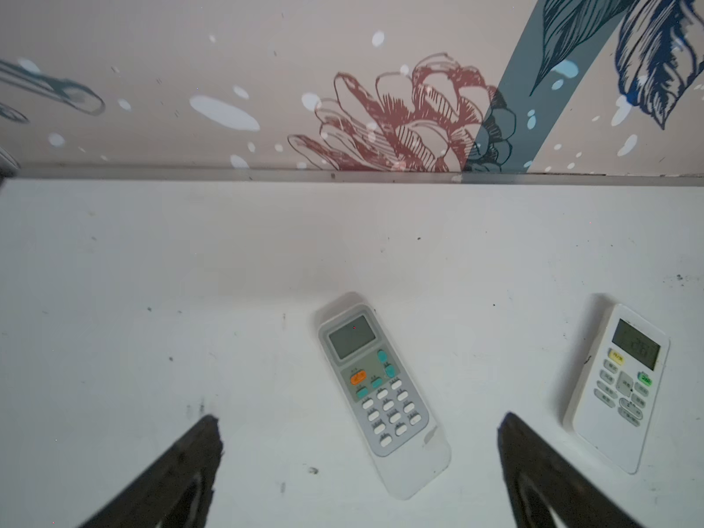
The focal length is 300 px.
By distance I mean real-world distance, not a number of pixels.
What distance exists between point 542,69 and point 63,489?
51.3cm

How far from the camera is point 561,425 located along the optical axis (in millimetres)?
251

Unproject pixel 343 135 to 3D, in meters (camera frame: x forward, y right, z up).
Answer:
(0.334, -0.010, 0.137)

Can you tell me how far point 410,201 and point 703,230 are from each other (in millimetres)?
350

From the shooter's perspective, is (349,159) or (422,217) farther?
(349,159)

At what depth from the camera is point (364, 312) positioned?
0.265 metres

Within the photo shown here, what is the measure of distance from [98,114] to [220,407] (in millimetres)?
294

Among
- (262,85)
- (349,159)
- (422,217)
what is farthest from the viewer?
(349,159)

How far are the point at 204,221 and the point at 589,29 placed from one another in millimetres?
397

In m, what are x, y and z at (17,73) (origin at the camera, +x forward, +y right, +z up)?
(0.261, -0.294, 0.156)

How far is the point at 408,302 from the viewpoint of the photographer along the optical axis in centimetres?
28.6

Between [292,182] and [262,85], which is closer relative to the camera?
[262,85]

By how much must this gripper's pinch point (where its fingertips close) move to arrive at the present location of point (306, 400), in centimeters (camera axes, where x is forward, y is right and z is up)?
(15.2, -3.8, -5.6)

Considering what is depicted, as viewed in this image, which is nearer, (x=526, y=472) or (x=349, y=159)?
(x=526, y=472)

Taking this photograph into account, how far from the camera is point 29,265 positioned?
280 mm

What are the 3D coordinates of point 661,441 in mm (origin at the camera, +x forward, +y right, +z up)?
(251, 263, -141)

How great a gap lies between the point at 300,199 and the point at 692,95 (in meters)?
0.440

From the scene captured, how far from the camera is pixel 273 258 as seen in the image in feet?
0.973

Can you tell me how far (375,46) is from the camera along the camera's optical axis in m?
0.260

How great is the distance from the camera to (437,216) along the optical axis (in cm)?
32.8

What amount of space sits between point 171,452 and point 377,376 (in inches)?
7.22

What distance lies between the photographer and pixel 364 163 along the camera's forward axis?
0.368 m

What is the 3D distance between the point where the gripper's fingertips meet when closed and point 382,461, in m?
0.167

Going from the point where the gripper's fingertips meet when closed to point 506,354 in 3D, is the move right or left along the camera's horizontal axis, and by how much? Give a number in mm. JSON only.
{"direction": "right", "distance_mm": 140}

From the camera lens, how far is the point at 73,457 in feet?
0.733

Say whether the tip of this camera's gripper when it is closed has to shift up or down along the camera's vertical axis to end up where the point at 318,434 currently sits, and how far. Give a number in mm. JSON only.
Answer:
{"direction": "down", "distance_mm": 77}

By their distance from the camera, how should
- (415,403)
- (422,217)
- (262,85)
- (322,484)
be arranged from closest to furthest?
(322,484) < (415,403) < (262,85) < (422,217)
